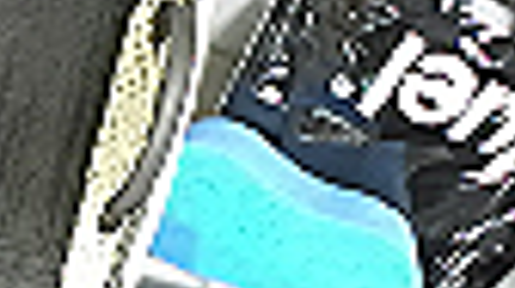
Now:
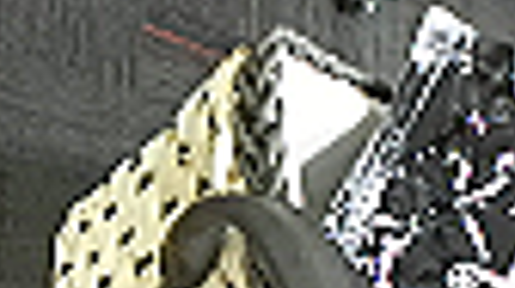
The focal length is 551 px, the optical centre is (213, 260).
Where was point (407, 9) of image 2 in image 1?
out of view
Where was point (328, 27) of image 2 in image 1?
out of view
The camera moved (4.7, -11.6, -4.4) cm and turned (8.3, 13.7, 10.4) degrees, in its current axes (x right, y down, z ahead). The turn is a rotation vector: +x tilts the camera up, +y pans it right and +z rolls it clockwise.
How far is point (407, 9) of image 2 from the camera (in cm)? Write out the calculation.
Match in image 1: out of view, so can't triangulate
Depth by eye: about 119.5 cm
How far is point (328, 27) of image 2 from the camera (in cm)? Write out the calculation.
Match in image 1: out of view, so can't triangulate
Depth by eye: about 101.2 cm
